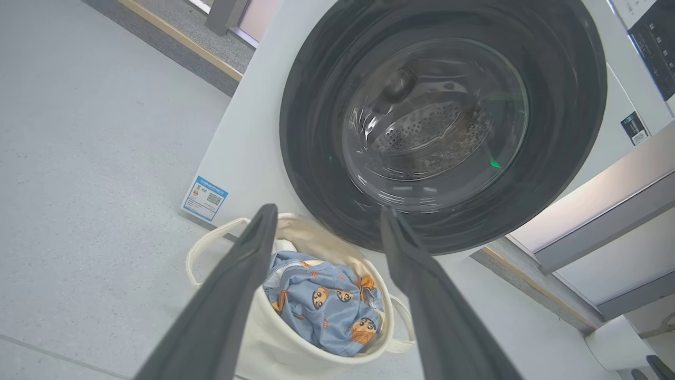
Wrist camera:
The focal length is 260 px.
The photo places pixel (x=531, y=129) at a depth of 0.398 m.
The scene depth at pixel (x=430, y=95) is 0.403 m.
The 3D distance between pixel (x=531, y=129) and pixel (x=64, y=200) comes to 0.806 m.
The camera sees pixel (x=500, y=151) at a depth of 0.441 m.
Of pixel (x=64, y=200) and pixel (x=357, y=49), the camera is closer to pixel (x=357, y=49).
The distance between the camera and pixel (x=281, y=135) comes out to 0.399 m.
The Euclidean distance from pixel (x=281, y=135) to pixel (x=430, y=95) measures 0.241 m.
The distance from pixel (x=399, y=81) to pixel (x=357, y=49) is 0.083 m.
